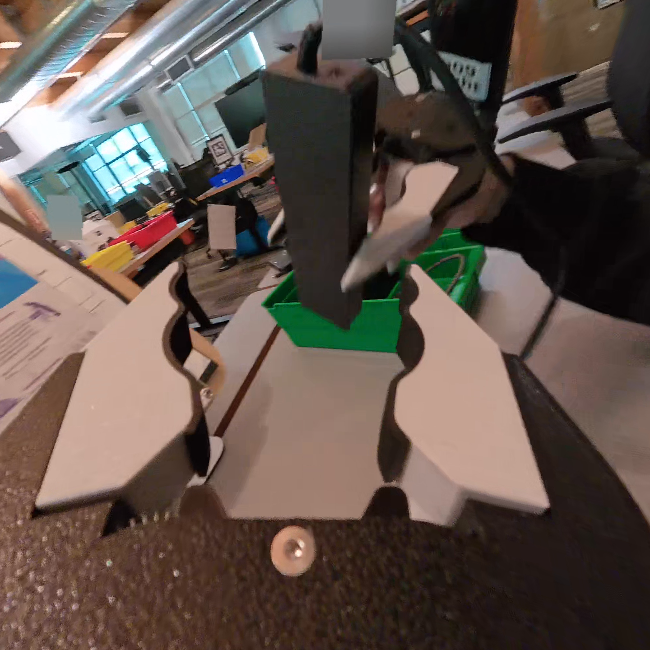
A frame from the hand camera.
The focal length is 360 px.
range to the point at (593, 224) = 28.6 cm
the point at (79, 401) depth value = 7.4 cm
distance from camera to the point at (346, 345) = 57.1 cm
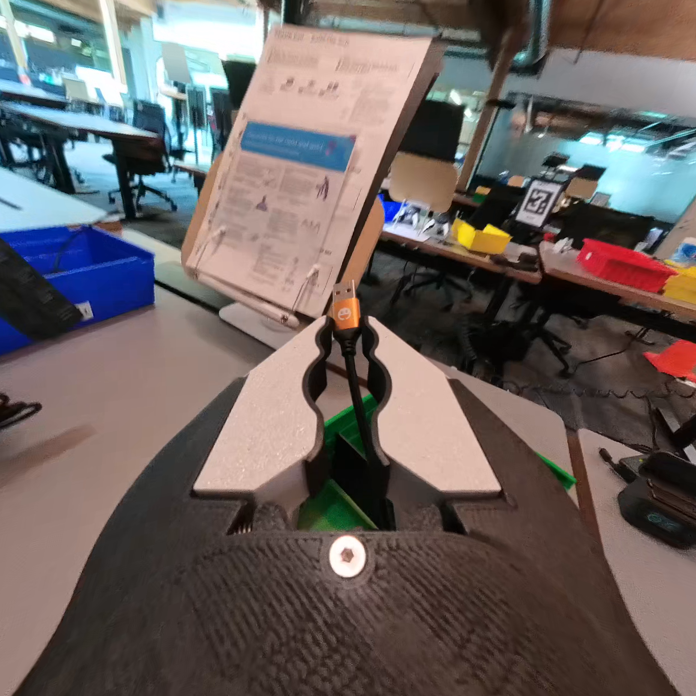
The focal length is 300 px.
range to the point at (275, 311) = 46.1 cm
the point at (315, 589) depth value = 4.6 cm
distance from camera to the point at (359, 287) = 273.4 cm
